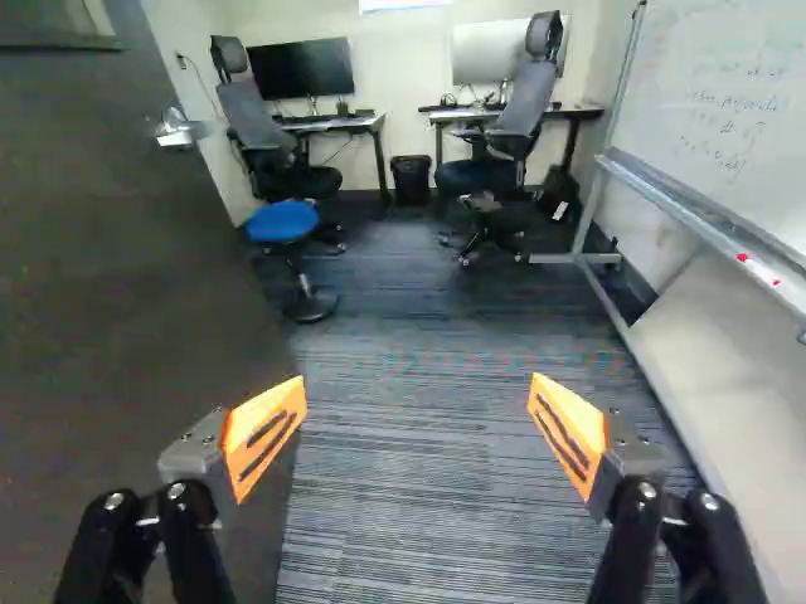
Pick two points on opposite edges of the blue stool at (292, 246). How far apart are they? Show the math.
True size ≈ 60.2 cm
Endpoints: (272, 204), (326, 318)
Size in pixels = √((326 − 272)² + (318 − 204)²) = 126 px
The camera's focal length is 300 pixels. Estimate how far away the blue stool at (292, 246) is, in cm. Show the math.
Depth = focal length × true size / size in pixels = 300 × 60.2 / 126 = 143.3 cm
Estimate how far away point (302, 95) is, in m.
2.432
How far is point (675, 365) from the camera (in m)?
1.109
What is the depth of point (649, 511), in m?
0.096
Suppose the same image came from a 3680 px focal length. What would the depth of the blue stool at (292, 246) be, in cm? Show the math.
Depth = focal length × true size / size in pixels = 3680 × 60.2 / 126 = 1758.2 cm
